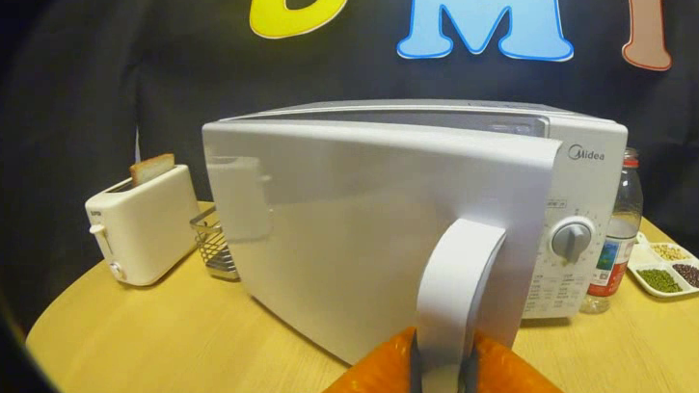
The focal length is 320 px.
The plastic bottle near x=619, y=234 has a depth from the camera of 21 cm.
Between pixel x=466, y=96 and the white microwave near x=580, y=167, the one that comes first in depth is the white microwave near x=580, y=167.
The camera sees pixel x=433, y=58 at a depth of 55 cm.
